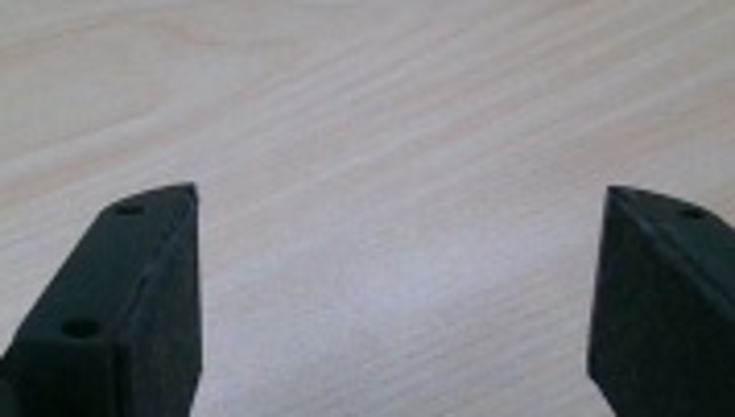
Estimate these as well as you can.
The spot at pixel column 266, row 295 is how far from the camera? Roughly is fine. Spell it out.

one hundred sixty-two millimetres

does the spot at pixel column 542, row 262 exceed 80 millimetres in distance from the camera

yes

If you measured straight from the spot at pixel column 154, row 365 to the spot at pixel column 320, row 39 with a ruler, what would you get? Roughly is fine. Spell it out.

one hundred twenty-four millimetres

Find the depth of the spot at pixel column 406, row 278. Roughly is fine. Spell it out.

one hundred sixty-five millimetres

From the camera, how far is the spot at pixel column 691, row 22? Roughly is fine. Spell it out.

two hundred five millimetres

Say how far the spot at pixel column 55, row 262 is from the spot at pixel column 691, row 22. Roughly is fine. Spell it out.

one hundred forty-five millimetres

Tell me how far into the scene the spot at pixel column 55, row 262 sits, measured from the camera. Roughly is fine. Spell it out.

one hundred sixty-four millimetres

